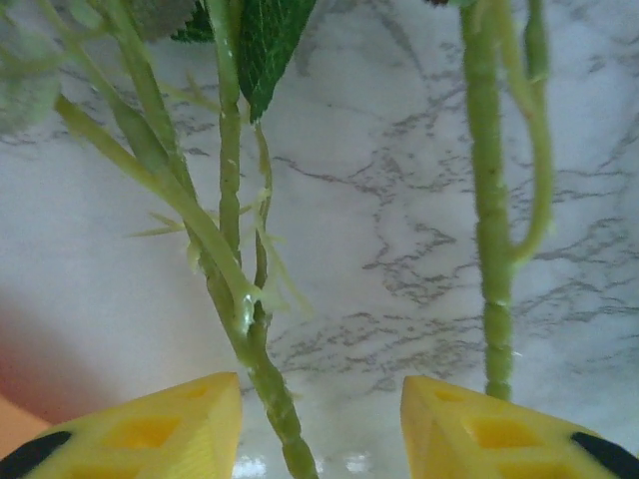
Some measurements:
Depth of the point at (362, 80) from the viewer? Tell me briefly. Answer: Close to 8.8 centimeters.
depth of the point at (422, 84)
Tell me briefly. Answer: 9.0 centimeters, roughly.
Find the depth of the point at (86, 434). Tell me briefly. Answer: Close to 6.4 centimeters.
